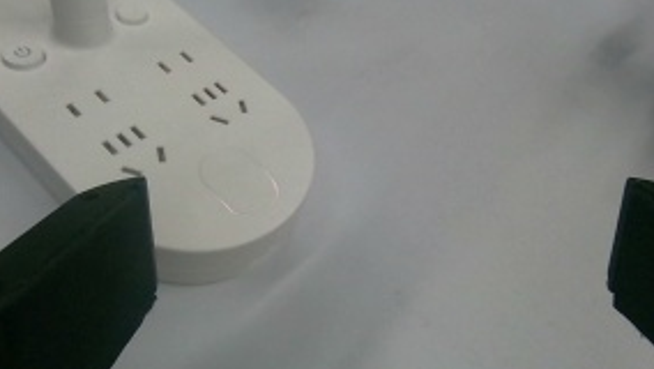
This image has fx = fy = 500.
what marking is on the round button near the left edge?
it has a power symbol on it.
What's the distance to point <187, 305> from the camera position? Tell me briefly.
Roughly 8.0 in.
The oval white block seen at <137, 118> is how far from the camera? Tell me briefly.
Roughly 8.2 in.
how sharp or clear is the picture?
a bit soft and grainy
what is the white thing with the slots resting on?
it's resting on a pale, plain surface.
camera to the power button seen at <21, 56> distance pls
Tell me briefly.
Around 8.2 in.
